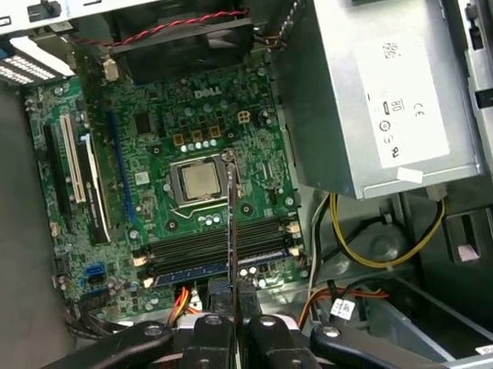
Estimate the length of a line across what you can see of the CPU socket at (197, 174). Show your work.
Physical span ≈ 4.4 cm
Edges: (195, 159), (203, 203)
Span in pixels = √((203 - 195)² + (203 - 159)²) = 45 px
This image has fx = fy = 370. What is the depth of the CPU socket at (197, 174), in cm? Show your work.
Depth = focal length × physical span / span in pixels = 370 × 4.4 / 45 = 36.2 cm
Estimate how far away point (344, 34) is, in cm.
22.2
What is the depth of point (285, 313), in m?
0.361
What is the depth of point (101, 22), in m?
0.218
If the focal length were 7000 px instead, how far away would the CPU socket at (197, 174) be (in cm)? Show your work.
Depth = focal length × physical span / span in pixels = 7000 × 4.4 / 45 = 684.4 cm
